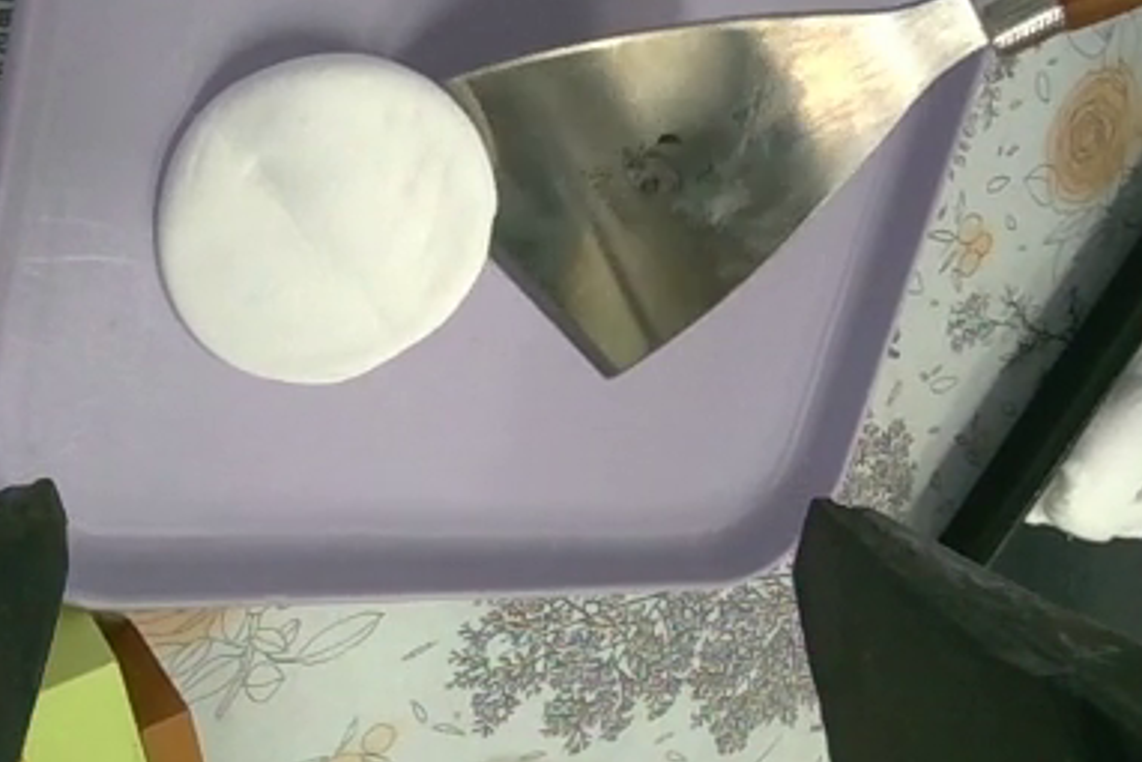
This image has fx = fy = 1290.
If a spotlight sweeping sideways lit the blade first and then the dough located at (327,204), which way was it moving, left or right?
Left

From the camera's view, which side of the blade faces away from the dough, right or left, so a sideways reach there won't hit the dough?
Right

